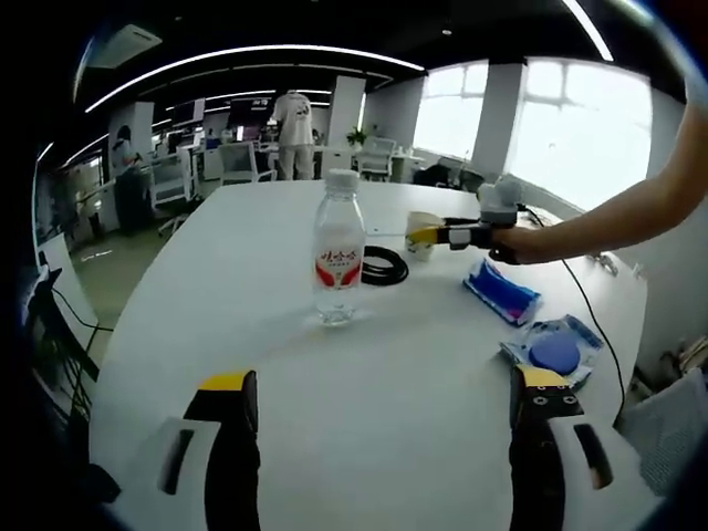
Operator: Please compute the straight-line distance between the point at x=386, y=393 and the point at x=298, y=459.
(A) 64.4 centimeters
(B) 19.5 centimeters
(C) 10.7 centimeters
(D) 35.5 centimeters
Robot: C
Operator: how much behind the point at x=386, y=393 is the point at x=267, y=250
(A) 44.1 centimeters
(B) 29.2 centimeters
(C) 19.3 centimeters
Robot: C
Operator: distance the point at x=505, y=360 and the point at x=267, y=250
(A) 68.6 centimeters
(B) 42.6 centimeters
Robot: B
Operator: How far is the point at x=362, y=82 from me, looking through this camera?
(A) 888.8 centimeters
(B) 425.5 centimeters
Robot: B
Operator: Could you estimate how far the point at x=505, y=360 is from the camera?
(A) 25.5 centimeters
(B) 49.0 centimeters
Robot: A
